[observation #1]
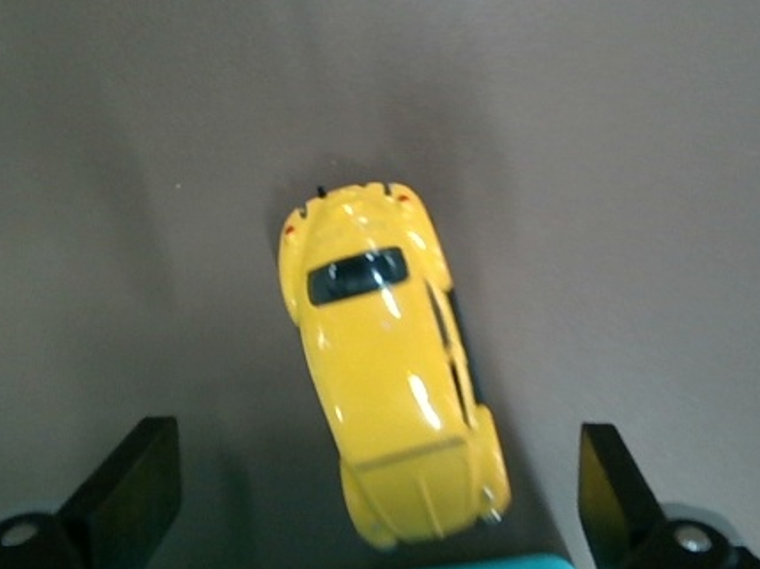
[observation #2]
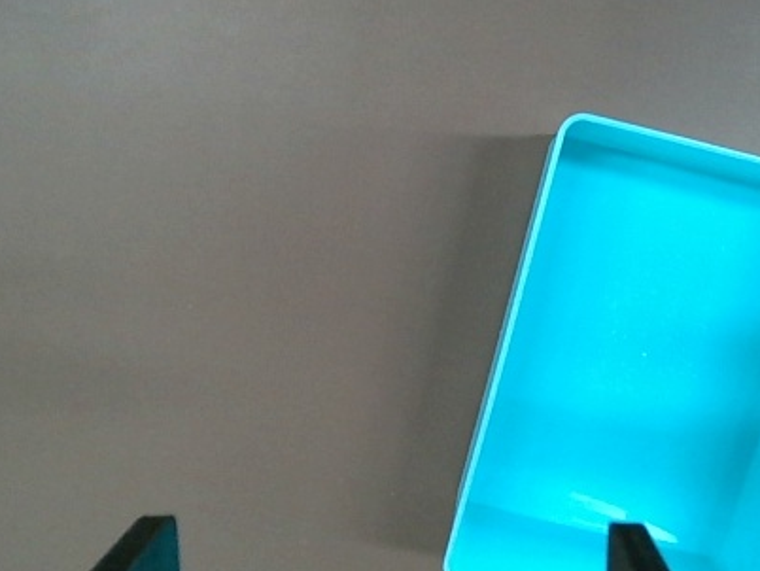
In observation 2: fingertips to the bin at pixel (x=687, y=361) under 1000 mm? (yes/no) Yes
